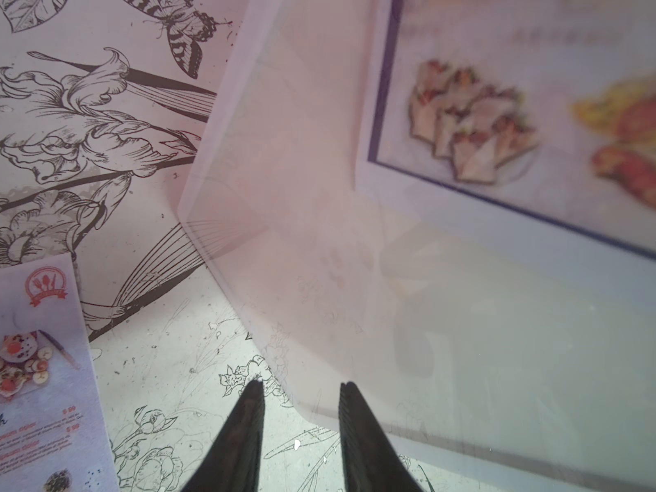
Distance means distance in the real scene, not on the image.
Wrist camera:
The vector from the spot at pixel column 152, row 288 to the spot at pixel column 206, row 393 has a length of 0.077 metres.
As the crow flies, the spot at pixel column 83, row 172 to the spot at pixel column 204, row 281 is 0.109 metres.
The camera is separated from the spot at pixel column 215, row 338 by 0.191 metres.
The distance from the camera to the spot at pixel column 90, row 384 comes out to 0.159 metres.
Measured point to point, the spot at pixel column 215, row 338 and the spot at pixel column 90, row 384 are 0.076 metres apart.
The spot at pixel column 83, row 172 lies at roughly 0.175 metres from the camera.
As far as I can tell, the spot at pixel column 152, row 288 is 0.181 metres from the camera.
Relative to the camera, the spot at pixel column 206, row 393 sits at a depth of 0.183 metres.
